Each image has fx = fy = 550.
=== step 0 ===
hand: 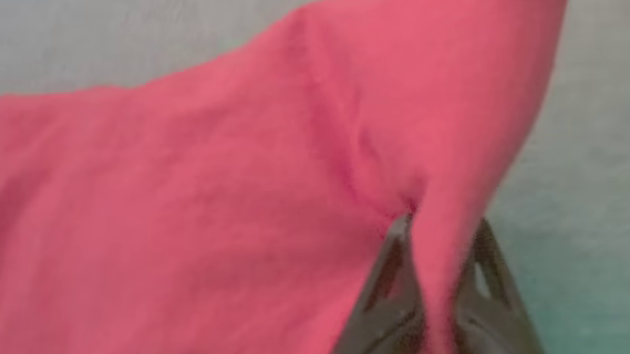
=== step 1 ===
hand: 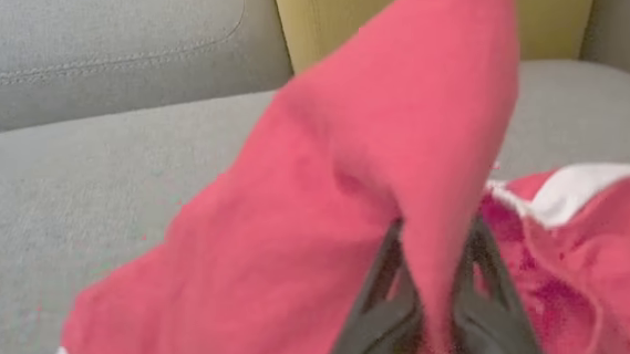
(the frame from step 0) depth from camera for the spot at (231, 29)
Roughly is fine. 0.23 m.
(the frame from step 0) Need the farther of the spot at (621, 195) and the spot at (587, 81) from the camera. The spot at (587, 81).
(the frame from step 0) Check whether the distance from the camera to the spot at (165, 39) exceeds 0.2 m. Yep.
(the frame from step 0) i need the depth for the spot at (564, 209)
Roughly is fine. 0.14 m.
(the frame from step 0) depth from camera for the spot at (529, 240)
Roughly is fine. 0.14 m.
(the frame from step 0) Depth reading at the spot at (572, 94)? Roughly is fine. 0.15 m.
